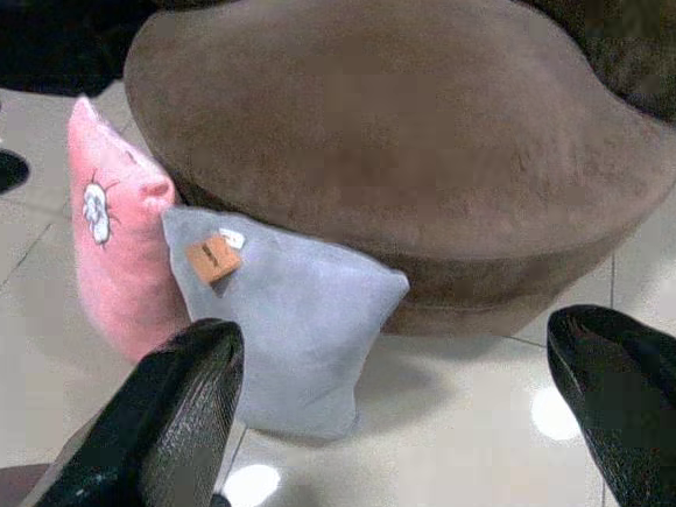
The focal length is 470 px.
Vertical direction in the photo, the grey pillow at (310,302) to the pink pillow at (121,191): up.
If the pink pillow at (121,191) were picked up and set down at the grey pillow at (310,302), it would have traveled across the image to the right.
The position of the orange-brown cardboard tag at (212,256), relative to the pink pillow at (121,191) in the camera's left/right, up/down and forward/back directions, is 15 cm to the right, 9 cm down and 11 cm back.
